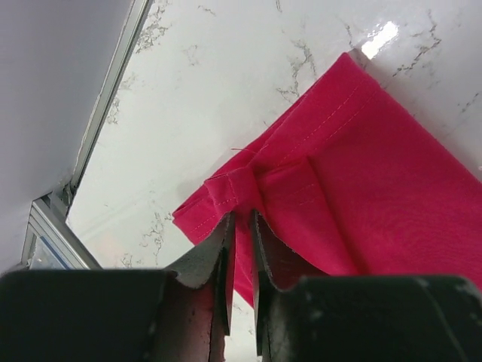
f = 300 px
The gap between the jaw tips and the red cloth at [354, 185] is about 5.6 centimeters.
